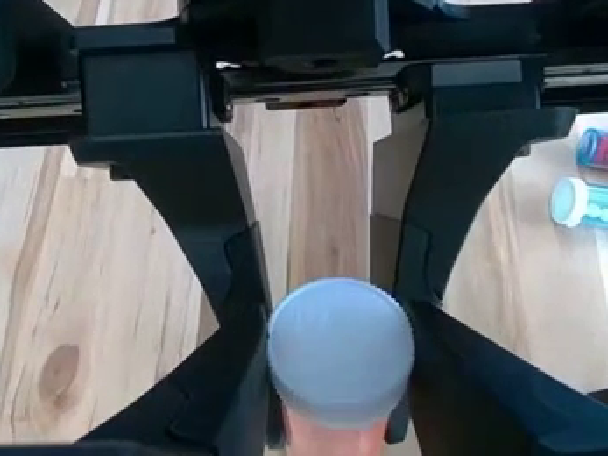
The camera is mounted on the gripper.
Find the distance between pixel [463, 142] and pixel [14, 174]. Answer in centimetres. Tell me briefly. Answer: Best guess: 27.4 centimeters.
5.3 centimeters: is pixel [307, 35] farther than that from the camera? Answer: yes
How do pixel [463, 142] and pixel [23, 383] compare, which is closer to the camera? Answer in a sentence. Answer: That's pixel [463, 142].
Find the difference in distance from the camera, pixel [14, 174] versus pixel [28, 92]. Answer in centimetres. Tell me briefly. Answer: By about 20.8 centimeters.
